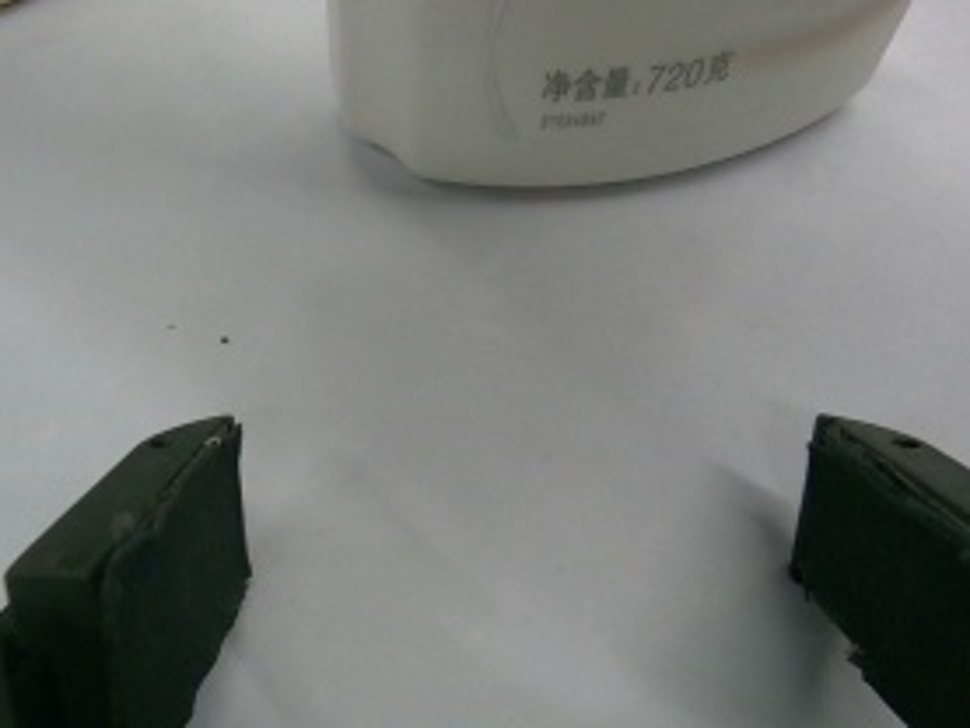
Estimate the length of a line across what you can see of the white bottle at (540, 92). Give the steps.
Real span: about 9.0 cm
Edges: (341, 92), (852, 92)
Span in the image = 852 - 341 = 511 px
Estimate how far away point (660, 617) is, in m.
0.10
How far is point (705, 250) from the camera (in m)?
0.13
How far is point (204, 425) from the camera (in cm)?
8.6
